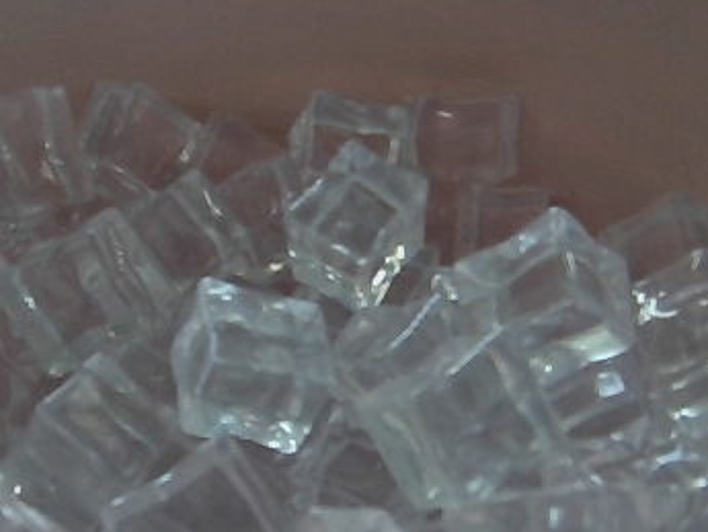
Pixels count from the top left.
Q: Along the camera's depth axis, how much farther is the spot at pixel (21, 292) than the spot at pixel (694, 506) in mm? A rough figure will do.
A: The depth offset of the spot at pixel (21, 292) relative to the spot at pixel (694, 506) is 32 mm.
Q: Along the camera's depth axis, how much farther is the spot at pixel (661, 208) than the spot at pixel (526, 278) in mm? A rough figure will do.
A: The depth offset of the spot at pixel (661, 208) relative to the spot at pixel (526, 278) is 29 mm.
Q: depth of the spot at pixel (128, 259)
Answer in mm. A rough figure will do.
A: The picture puts the spot at pixel (128, 259) at a depth of 208 mm.
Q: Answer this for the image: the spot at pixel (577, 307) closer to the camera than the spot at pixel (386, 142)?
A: Yep
